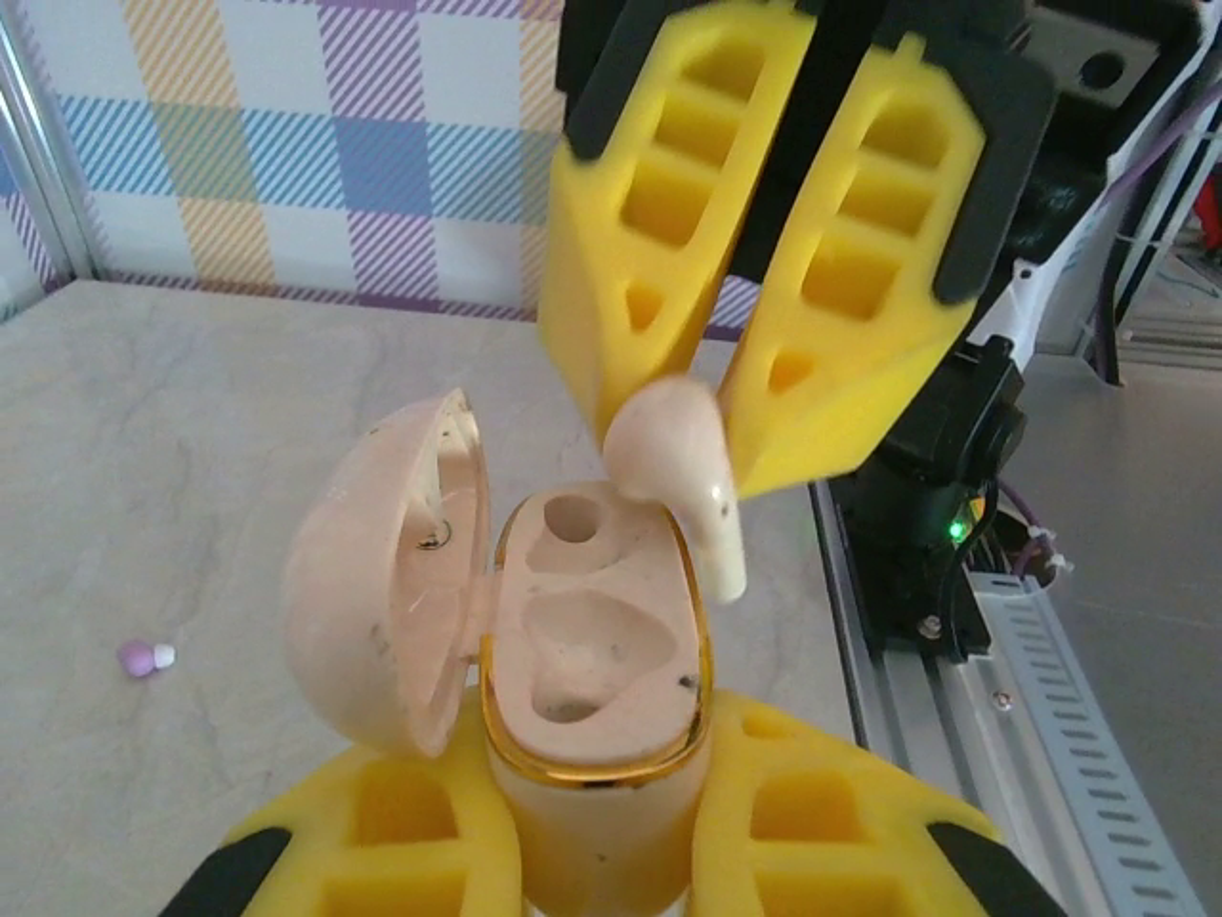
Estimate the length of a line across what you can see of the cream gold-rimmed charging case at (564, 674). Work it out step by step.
Real span ≈ 4.4 cm
Edge pixels: (334, 473), (698, 791)
Span in the image = √((698 − 334)² + (791 − 473)²) = 483 px
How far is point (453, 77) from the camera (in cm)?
66.0
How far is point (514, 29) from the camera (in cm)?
63.4
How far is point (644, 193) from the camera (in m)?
0.10
